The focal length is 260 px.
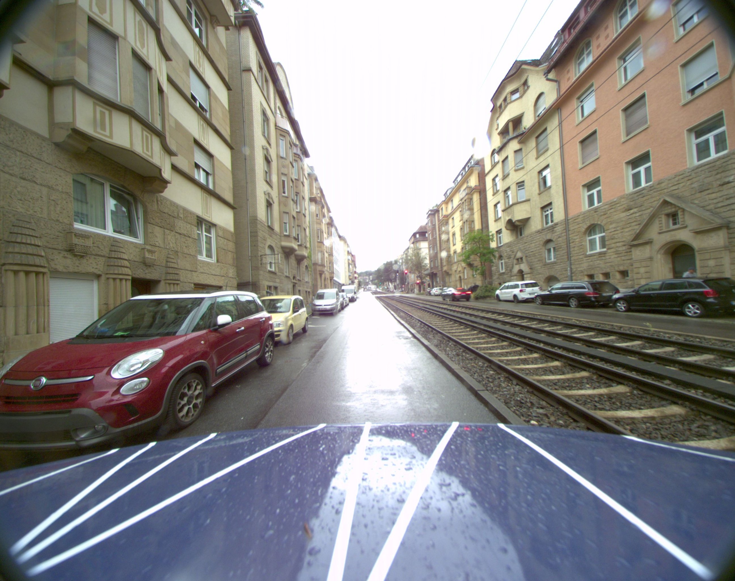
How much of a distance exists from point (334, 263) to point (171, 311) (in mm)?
46334

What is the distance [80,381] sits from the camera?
2460 mm

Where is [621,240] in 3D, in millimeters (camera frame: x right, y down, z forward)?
(15913, -3323, 16279)

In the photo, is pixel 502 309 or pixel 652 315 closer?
pixel 652 315

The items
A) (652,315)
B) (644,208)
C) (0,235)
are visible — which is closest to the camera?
(0,235)

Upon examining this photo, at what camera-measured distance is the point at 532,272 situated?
2507 cm

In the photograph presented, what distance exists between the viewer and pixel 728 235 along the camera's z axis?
37.7 feet

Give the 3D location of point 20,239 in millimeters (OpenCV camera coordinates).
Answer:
(-6796, -1047, 5035)

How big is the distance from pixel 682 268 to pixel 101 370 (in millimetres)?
22763

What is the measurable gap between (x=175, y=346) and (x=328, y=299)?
55.7ft

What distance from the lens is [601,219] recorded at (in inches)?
692

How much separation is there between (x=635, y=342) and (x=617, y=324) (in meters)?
3.25

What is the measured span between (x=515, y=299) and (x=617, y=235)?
23.5 ft

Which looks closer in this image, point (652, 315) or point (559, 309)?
point (652, 315)

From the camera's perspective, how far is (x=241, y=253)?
16342 mm

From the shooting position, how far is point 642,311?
1101 centimetres

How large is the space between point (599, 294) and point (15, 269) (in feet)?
67.2

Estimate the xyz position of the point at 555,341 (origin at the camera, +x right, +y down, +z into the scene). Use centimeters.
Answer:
(537, 140, 746)

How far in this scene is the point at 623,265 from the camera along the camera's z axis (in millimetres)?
16275

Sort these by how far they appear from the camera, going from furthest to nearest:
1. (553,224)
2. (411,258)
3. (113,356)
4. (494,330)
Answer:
(411,258) → (553,224) → (494,330) → (113,356)

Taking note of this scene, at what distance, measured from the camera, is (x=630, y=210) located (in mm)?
15665

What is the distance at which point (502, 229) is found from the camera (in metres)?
31.0

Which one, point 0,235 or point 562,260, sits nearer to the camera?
point 0,235
